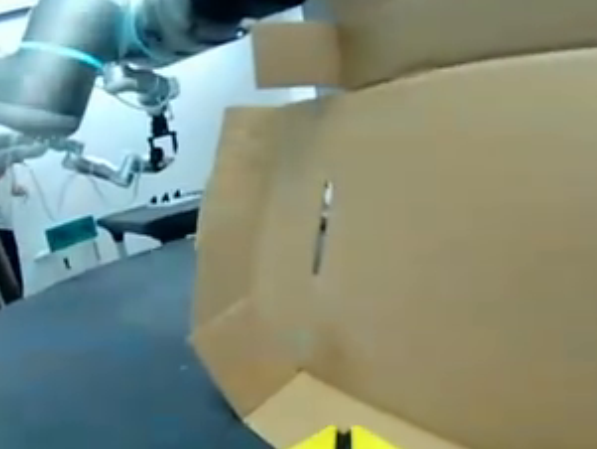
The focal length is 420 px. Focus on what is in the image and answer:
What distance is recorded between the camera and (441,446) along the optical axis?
128 millimetres

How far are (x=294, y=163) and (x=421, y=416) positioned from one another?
0.480ft

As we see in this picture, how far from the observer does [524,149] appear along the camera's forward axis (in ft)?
0.392

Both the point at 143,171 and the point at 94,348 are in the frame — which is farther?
the point at 143,171

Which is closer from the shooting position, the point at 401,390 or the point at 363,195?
the point at 401,390

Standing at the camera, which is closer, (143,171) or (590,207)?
(590,207)

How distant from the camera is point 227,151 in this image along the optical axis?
248 mm

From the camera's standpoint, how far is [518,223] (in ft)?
0.395

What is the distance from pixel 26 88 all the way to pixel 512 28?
36.5 cm

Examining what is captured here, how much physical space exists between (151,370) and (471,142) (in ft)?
0.719

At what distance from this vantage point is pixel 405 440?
5.42 inches

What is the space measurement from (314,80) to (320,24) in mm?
31

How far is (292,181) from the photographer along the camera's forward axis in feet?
0.749

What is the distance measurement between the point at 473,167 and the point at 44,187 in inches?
110.94

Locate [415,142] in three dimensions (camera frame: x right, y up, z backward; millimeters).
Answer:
(46, 33, -159)

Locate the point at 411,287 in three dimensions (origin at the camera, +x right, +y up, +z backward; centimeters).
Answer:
(4.3, -2.4, -15.4)

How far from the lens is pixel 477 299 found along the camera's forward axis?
129 millimetres

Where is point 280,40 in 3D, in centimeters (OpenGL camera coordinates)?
(-1.0, 9.3, -19.5)

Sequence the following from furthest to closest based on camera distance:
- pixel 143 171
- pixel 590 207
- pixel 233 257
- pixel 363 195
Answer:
pixel 143 171, pixel 233 257, pixel 363 195, pixel 590 207

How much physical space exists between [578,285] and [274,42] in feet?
0.561

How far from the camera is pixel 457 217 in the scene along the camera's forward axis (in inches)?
5.53

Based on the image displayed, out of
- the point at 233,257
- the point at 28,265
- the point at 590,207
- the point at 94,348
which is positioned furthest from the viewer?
the point at 28,265

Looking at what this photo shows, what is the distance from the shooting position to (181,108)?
3.107 m
